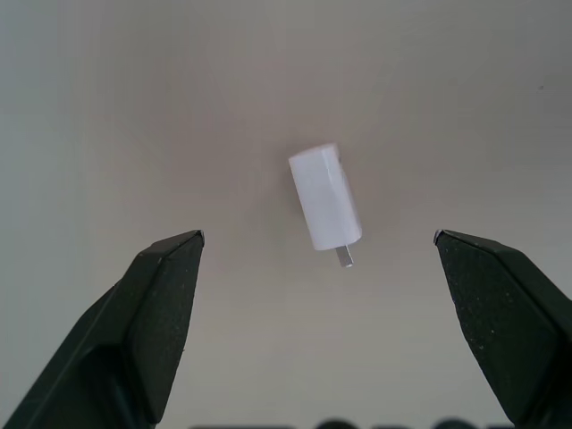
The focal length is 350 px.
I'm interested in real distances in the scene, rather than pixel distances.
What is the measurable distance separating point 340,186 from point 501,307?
0.086m

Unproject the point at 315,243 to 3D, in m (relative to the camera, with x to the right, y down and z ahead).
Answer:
(0.013, 0.012, 0.154)

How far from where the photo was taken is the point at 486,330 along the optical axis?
0.077 m

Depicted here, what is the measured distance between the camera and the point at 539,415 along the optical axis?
63 mm

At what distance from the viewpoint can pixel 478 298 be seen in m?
0.080

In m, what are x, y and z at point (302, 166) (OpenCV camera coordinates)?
(0.007, -0.021, 0.149)

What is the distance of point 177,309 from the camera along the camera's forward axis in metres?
0.079

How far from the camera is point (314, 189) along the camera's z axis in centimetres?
15.0

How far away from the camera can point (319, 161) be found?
14.6 cm

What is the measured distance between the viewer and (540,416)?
63 mm

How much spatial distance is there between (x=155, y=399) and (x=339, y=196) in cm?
10.4

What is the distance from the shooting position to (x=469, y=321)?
8.4 centimetres

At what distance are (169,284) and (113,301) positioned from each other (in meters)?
0.013

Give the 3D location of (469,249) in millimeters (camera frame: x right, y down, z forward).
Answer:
(44, 8, 84)

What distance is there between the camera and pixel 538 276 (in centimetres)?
6.8
